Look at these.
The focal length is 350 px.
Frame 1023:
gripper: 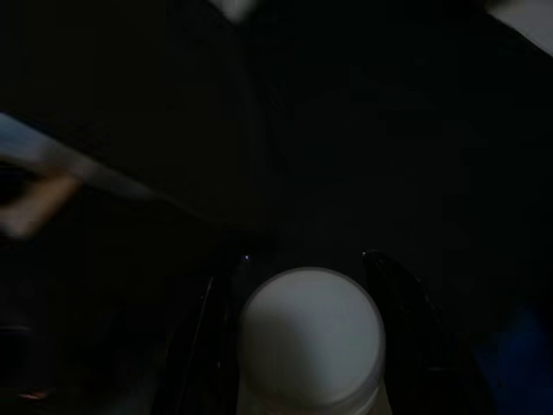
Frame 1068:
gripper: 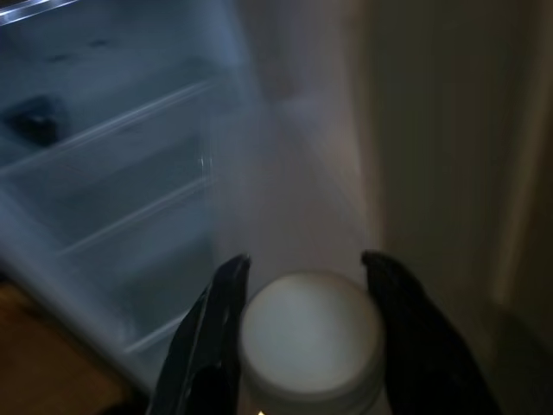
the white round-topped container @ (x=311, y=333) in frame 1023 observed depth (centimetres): 8.0
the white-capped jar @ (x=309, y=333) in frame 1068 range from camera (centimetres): 7.6
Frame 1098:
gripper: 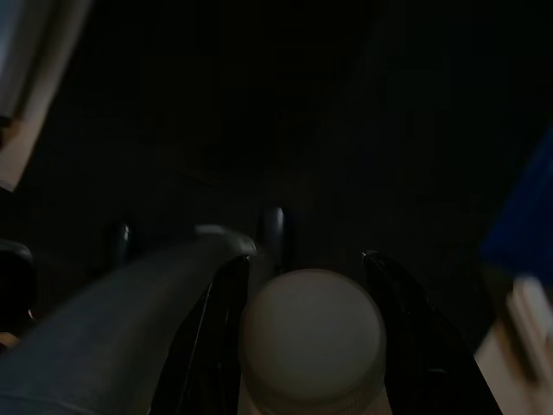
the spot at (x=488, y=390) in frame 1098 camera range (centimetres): 6.6
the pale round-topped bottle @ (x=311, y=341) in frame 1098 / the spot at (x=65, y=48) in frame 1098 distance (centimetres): 79.5
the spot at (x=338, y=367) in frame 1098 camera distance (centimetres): 7.5
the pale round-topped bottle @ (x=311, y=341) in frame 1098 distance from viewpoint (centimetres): 7.8
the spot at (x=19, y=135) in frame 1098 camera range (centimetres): 71.6
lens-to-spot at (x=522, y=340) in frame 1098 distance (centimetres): 59.4
